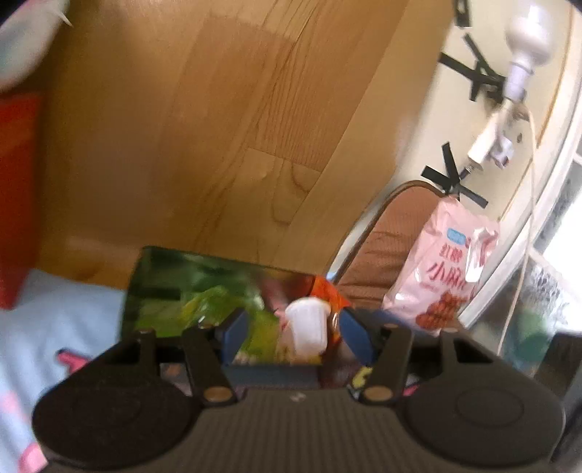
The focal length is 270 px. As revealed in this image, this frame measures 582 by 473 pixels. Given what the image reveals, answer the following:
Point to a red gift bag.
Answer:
(18, 189)

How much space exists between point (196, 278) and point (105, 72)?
236mm

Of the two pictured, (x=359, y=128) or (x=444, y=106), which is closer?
(x=359, y=128)

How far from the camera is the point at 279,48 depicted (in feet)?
0.667

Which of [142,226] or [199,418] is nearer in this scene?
[199,418]

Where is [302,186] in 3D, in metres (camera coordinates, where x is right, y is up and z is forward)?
(0.006, 0.073, 0.306)

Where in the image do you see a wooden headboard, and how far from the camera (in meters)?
(218,138), 0.246 meters

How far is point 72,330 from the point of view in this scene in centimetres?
18.5

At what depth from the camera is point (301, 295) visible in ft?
1.037

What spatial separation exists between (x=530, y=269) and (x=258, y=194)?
63.5 centimetres

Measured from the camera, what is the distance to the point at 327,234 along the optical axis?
370 millimetres

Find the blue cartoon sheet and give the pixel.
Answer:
(55, 328)

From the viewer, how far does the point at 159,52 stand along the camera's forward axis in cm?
17.5

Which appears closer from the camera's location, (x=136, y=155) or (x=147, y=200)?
(x=136, y=155)

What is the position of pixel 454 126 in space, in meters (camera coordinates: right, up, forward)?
(0.239, 0.188, 0.331)

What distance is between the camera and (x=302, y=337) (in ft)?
0.802

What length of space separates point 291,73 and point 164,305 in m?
0.261

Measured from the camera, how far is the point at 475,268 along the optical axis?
382 mm

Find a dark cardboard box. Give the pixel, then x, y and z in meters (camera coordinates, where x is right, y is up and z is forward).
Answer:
[160,291], at (-0.140, -0.043, 0.251)

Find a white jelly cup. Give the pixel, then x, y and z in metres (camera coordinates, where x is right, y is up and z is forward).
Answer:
[307, 324], at (0.010, -0.070, 0.250)

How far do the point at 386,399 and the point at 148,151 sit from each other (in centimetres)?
27.9

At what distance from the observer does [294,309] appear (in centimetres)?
26.0
